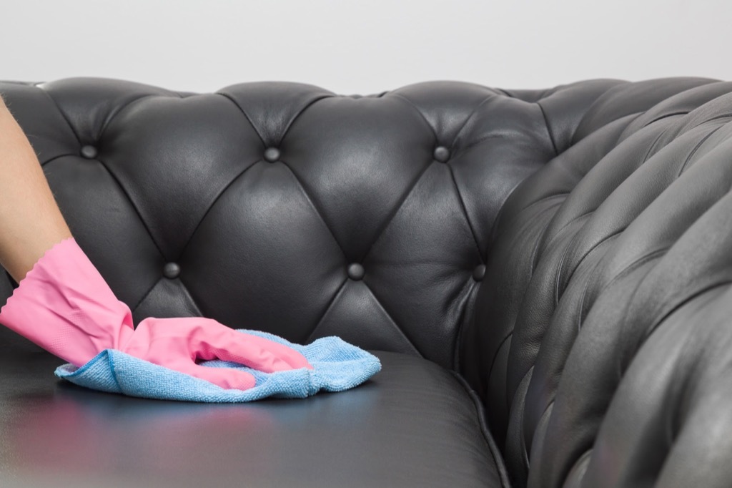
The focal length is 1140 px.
Question: i need the depth for the blue microfiber cloth seen at 190,388
Answer: The blue microfiber cloth seen at 190,388 has a depth from the camera of 94.2 cm.

